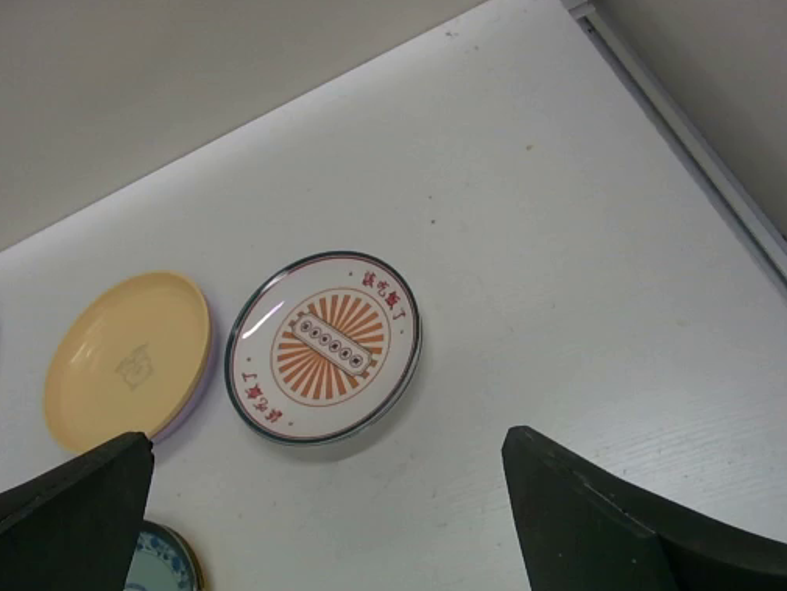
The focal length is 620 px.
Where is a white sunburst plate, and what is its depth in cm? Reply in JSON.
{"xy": [324, 340], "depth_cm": 53.1}
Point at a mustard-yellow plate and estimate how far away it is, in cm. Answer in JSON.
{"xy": [128, 365], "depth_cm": 61.6}
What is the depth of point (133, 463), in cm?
13.8
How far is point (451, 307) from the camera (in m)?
0.514
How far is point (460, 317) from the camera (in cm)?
50.8
